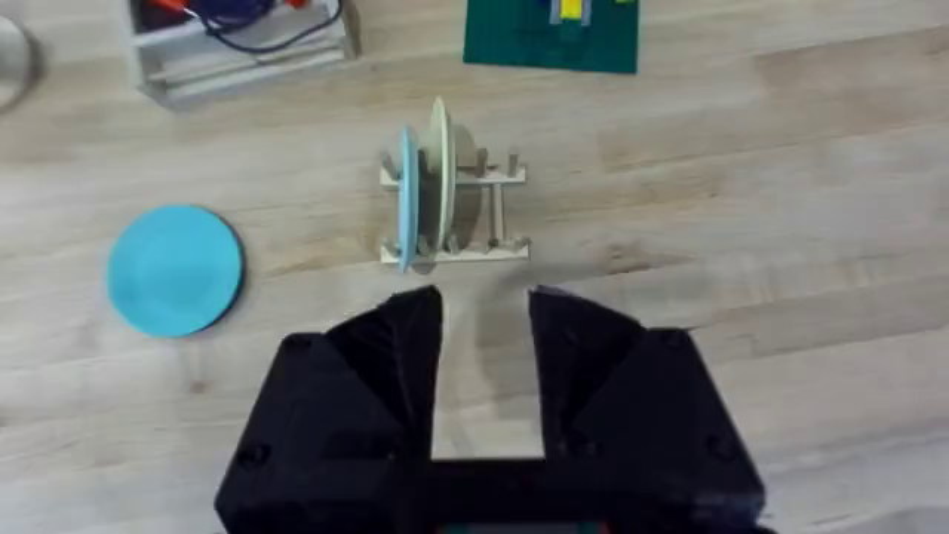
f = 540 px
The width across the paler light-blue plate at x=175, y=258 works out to 0.116 metres.
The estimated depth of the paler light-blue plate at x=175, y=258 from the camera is 0.472 metres.
